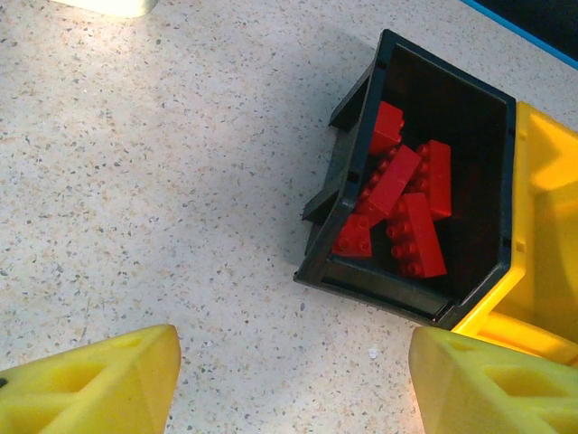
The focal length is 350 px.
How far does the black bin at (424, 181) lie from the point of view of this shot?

It's 27.9 centimetres away.

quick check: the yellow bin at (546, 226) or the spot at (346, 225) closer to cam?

The spot at (346, 225) sits closer.

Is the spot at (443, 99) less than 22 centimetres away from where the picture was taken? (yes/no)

no

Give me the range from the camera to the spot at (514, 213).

Approximately 23.3 centimetres.

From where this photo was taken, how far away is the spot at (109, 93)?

Around 25.3 centimetres.

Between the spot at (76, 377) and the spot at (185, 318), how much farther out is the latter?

Approximately 15.4 centimetres.

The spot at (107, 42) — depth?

That's 26.4 centimetres.

